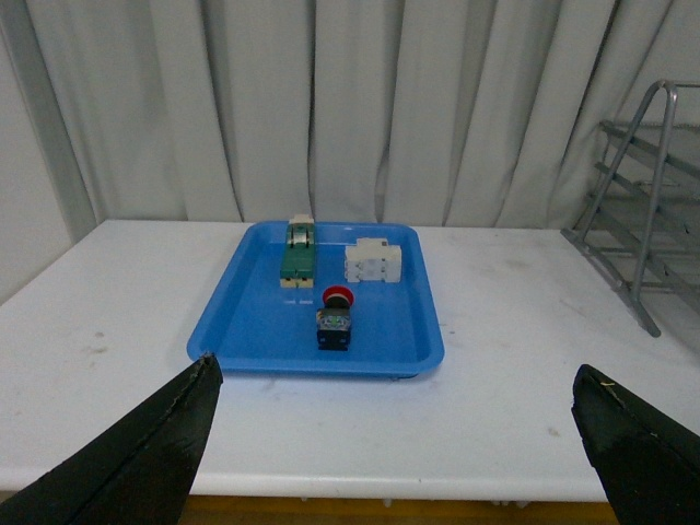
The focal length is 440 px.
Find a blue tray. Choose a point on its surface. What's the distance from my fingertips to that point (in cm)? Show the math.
Where the fingertips would meet: at (388, 360), depth: about 10.2 cm
Blue tray: at (240, 328), depth: about 51.3 cm
Ahead = object depth - fingertip depth = 51.3 - 10.2 = 41.1 cm
Right of the fingertips: about -13.8 cm
Down from the fingertips: about 4.9 cm
Straight-line distance = sqrt(ahead^2 + right^2 + down^2) = sqrt(41.1^2 + (-13.8)^2 + 4.9^2) = 43.6 cm
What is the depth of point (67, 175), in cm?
68.6
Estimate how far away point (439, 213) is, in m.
0.738
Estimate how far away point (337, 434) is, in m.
0.387
